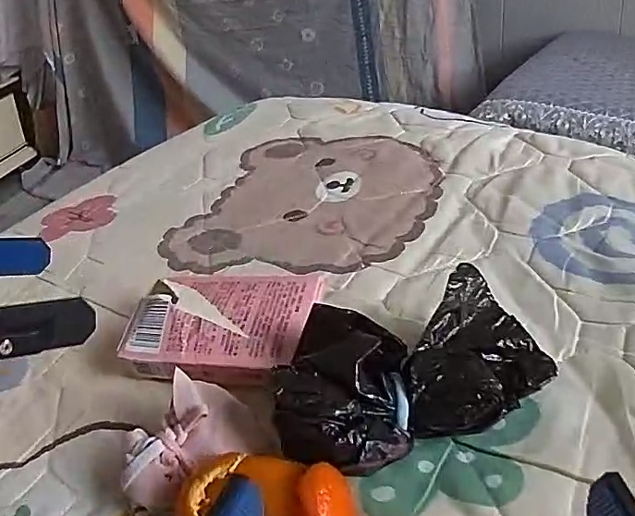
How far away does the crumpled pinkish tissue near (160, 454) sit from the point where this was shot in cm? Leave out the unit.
20.9
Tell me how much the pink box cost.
Can't tell from the photo.
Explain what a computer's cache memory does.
It keeps frequently used data close to the processor so that it can be accessed faster.
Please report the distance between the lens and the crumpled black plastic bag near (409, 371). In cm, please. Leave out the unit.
22.6
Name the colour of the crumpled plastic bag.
Black.
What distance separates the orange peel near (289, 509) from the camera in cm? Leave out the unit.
17.9
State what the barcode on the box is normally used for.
It is scanned to identify the product, for example at a checkout.
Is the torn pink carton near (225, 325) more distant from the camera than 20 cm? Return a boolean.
True
